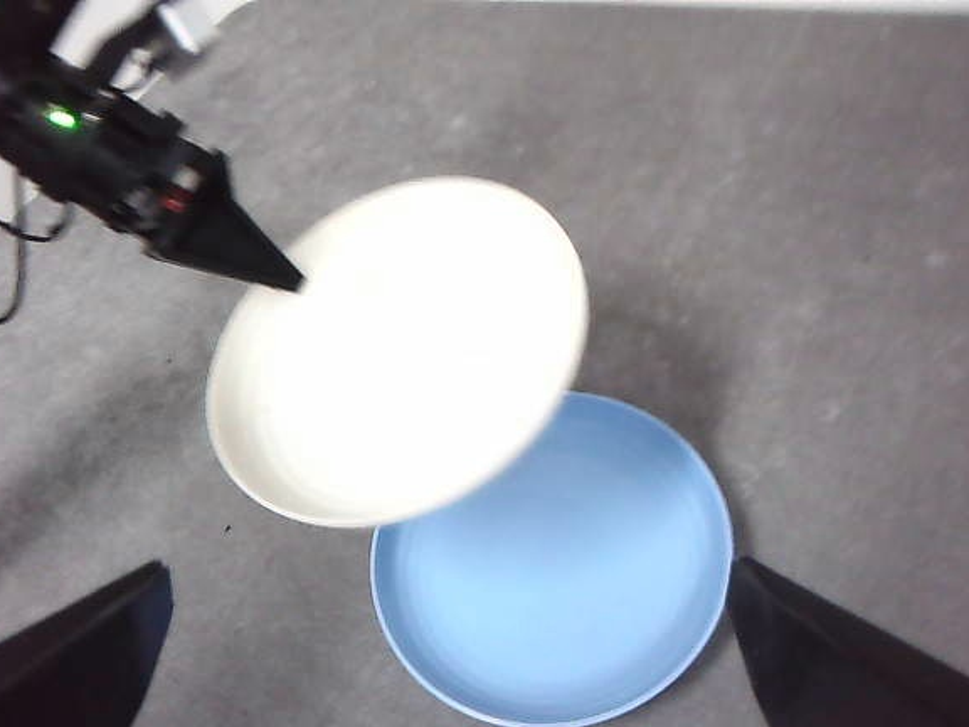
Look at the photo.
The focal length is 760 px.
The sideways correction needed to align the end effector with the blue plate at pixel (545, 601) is 54 millimetres right.
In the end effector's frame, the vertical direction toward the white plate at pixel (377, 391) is down.
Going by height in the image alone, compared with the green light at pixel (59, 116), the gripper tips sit lower.
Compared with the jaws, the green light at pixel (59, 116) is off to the left.
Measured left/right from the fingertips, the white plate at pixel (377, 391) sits 37 millimetres left.
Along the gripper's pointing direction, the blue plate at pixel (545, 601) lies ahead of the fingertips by 250 millimetres.
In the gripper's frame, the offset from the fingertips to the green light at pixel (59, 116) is 171 millimetres left, 67 millimetres up and 253 millimetres forward.
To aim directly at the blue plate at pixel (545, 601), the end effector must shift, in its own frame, down.
